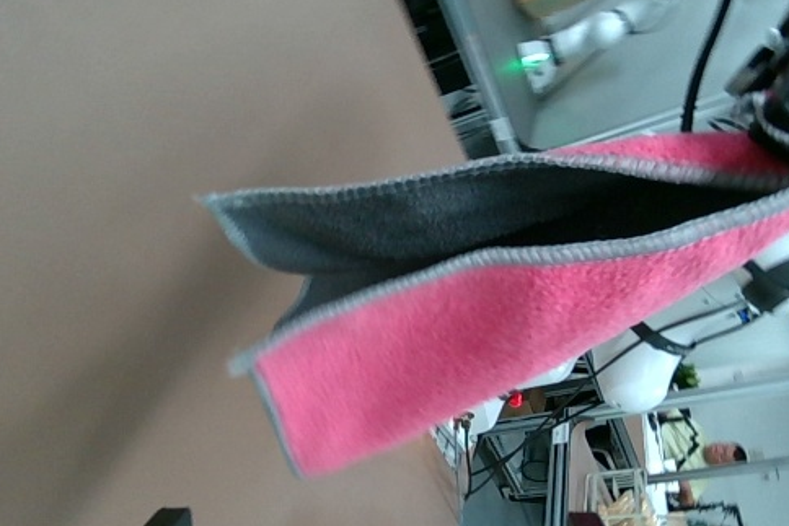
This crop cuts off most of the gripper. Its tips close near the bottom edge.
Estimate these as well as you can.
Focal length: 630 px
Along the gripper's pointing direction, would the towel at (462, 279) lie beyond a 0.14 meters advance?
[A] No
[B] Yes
A
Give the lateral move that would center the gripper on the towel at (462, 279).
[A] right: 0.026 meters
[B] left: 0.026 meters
A
